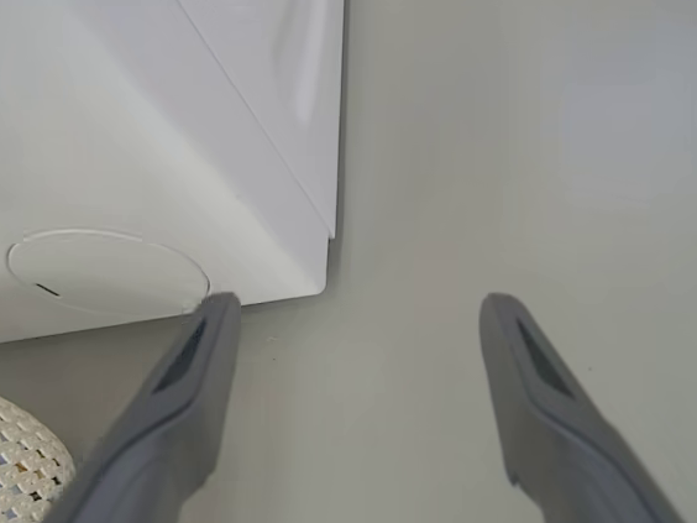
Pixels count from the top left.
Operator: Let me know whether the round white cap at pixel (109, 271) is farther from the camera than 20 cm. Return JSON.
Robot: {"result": true}
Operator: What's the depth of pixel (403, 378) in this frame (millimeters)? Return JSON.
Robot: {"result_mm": 323}
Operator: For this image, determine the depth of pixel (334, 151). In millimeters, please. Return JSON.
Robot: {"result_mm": 400}
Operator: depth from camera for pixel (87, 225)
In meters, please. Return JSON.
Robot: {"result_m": 0.277}
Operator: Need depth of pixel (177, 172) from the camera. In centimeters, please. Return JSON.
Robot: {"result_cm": 23.9}
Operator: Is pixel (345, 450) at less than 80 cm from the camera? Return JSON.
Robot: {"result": true}
